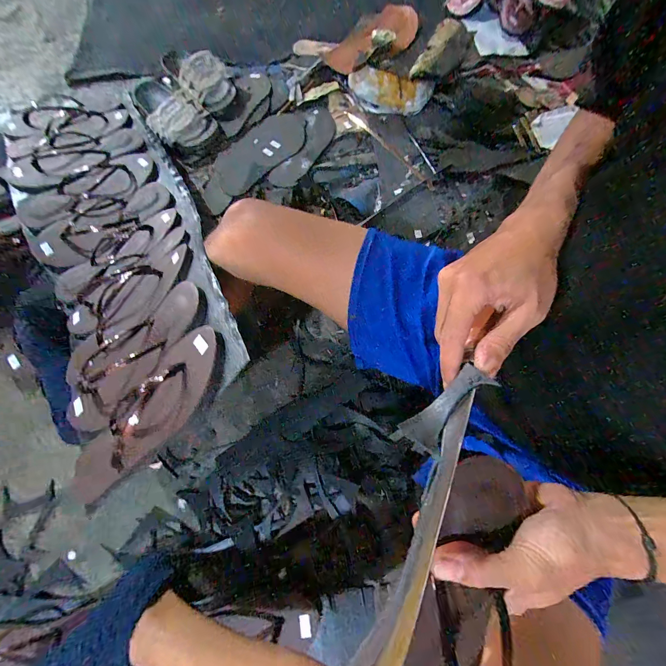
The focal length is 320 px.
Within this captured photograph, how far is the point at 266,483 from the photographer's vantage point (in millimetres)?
496

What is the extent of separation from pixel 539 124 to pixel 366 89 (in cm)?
38.9

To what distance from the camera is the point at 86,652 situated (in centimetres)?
42.2

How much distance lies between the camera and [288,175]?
0.68 meters

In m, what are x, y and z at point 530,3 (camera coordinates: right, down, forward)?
(0.517, -0.862, 0.849)

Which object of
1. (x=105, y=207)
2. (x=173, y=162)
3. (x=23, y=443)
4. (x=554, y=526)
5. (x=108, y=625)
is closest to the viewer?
(x=554, y=526)

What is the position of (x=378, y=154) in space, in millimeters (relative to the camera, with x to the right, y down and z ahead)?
(101, -391, 712)

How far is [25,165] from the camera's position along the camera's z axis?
1.948 ft

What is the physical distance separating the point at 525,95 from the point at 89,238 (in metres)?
0.97

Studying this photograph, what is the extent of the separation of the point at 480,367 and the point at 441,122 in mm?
783

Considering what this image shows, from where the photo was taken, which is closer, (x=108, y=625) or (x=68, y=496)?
(x=108, y=625)

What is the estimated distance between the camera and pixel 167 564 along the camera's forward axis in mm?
453

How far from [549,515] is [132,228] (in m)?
0.67

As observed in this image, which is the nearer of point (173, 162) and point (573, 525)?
point (573, 525)

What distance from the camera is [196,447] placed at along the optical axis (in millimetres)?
512

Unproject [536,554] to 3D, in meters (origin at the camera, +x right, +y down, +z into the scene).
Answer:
(0.128, 0.139, 0.204)

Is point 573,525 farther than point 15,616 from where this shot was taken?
No

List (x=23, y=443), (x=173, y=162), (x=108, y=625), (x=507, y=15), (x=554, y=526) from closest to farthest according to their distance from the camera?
(x=554, y=526)
(x=108, y=625)
(x=23, y=443)
(x=173, y=162)
(x=507, y=15)

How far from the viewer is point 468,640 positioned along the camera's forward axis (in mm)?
213

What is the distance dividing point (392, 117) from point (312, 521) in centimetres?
82.4

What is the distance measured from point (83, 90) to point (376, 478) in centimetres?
102.5

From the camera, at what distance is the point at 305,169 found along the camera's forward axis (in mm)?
687

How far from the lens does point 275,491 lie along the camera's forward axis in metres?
0.49
